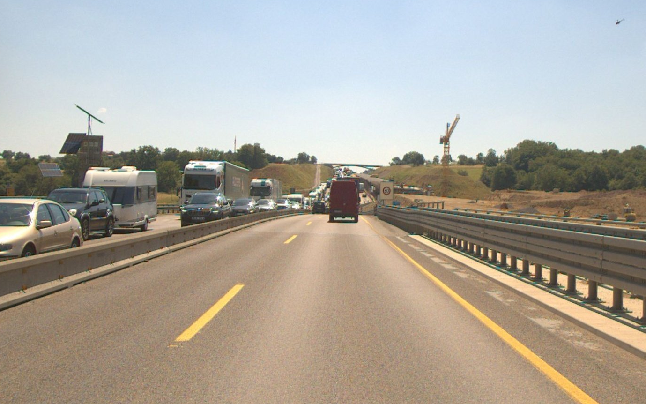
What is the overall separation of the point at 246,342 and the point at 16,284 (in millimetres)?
4335

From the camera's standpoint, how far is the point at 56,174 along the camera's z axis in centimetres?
4652

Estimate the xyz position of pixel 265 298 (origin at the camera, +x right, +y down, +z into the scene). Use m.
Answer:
(-0.88, 1.42, 11.77)

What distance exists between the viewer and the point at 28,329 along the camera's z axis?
887 centimetres

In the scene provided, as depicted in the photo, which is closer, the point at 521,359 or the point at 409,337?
the point at 521,359

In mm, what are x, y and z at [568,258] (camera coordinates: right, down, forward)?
(3977, 877, 12142)

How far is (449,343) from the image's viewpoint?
816 cm

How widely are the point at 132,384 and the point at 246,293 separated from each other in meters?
5.81

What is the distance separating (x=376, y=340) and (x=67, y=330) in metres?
3.52

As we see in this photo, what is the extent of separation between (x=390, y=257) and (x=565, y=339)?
11.7 metres

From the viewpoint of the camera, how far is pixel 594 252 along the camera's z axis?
10.7 m

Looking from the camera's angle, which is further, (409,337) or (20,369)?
(409,337)

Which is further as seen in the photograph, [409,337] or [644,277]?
[644,277]

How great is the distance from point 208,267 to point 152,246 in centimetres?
281

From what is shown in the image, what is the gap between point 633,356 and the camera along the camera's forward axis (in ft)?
24.7

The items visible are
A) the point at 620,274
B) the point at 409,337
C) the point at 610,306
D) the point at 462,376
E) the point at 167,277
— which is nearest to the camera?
the point at 462,376

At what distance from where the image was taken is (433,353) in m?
7.67

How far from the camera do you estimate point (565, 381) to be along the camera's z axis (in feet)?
21.4

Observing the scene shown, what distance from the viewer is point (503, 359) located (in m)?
7.33

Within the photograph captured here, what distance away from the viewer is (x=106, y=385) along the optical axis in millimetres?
6280

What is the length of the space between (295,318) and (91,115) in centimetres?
3881

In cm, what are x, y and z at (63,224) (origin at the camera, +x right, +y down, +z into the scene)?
(-508, 41, 1502)

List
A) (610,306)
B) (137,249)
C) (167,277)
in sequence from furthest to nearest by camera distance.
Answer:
(137,249), (167,277), (610,306)
